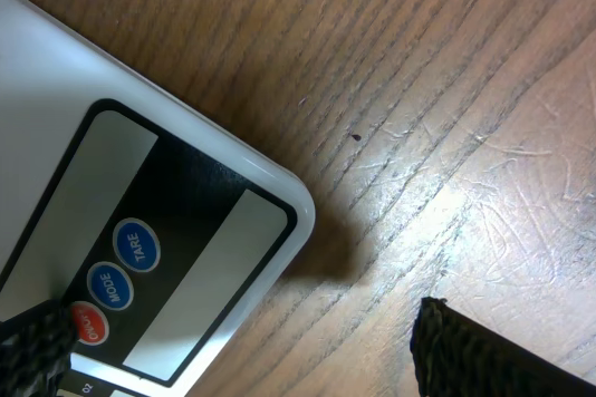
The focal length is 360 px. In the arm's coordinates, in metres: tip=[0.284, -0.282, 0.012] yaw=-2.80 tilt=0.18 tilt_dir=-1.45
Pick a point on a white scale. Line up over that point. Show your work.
White scale: at (92, 201)
Spot straight below the gripper: (243, 311)
Error right in the image ≈ -0.035 m
Error up in the image ≈ 0.035 m
Image right, in the arm's axes = (cos(yaw), sin(yaw)) = (cos(-2.80), sin(-2.80)) = (-0.942, -0.335)
Image up, in the arm's axes = (-sin(yaw), cos(yaw)) = (0.335, -0.942)
Move = error right · image right + error up · image up = -0.035 · (-0.942, -0.335) + 0.035 · (0.335, -0.942) = (0.045, -0.021) m
Target = tip + move = (0.284, -0.282) + (0.045, -0.021) = (0.329, -0.303) m
Distance to move = √(0.045² + (-0.021)²) = 0.050 m
Lined up already (within 0.02 m)? 0.050 ≥ 0.02, so no
